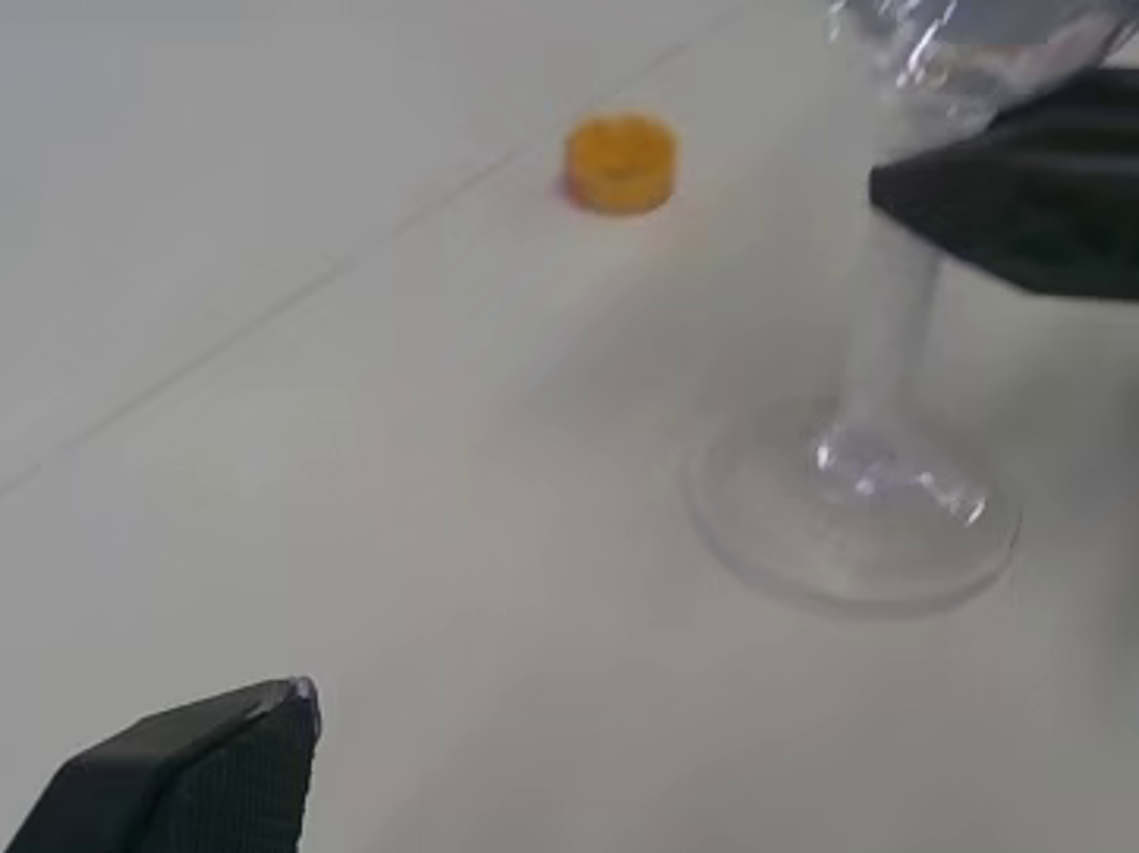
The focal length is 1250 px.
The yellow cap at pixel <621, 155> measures 3cm across.
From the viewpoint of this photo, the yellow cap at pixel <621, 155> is 34cm away.
